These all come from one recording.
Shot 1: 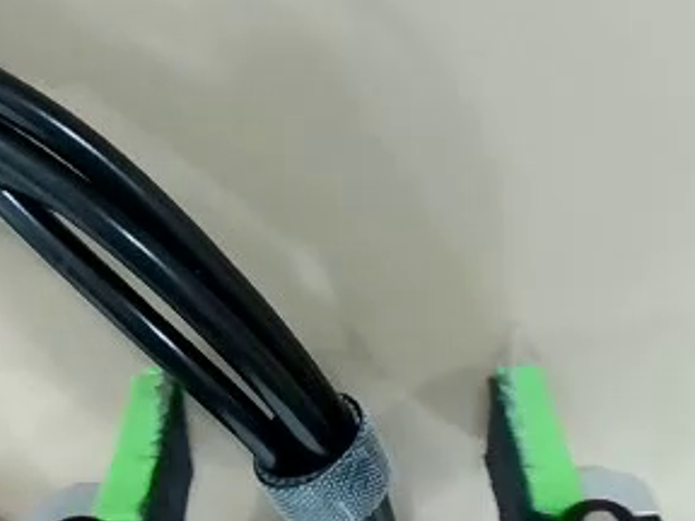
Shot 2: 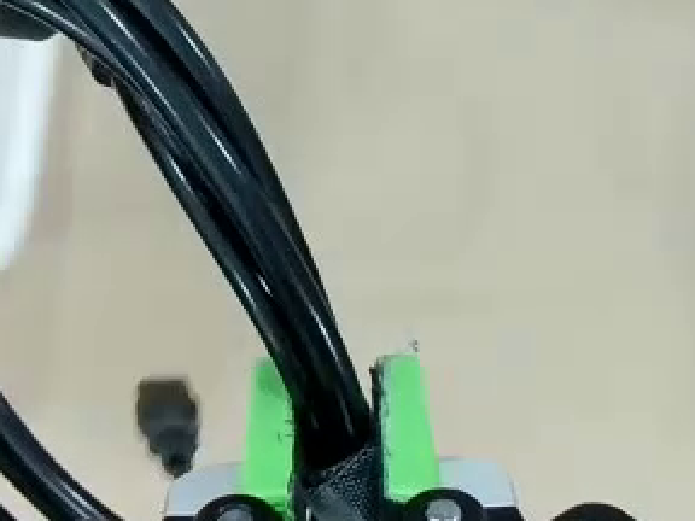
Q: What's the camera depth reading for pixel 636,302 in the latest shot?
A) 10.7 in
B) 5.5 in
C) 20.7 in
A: C
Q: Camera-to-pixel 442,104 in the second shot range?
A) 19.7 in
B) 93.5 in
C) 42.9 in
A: A
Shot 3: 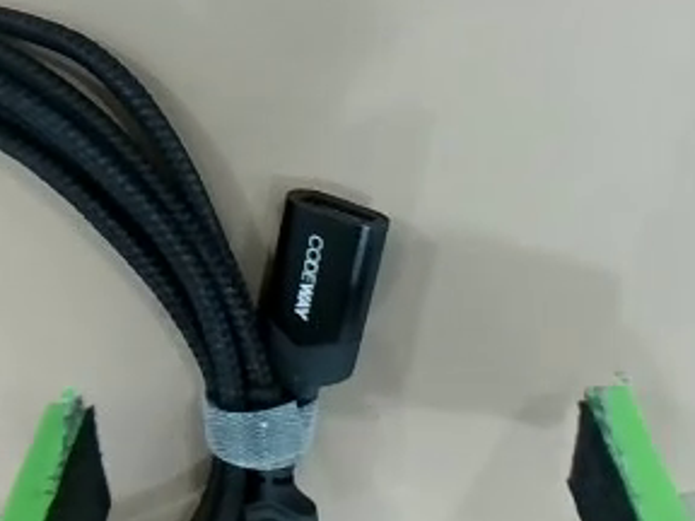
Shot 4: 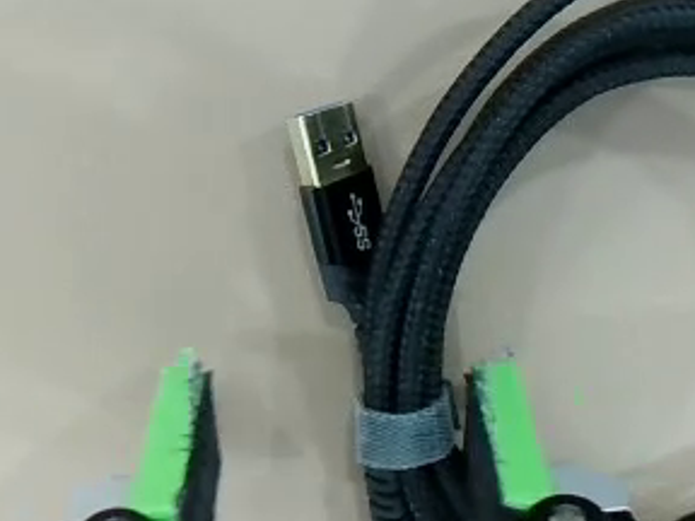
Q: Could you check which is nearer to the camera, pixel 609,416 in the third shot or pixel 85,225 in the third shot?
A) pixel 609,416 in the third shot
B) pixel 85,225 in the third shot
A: A
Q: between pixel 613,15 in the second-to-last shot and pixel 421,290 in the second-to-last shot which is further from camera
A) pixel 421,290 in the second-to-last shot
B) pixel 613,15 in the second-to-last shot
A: A
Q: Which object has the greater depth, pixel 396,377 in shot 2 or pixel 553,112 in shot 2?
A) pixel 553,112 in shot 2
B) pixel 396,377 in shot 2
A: A
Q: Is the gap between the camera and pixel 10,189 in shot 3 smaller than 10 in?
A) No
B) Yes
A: B
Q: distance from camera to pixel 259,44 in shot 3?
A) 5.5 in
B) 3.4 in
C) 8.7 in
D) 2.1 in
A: A
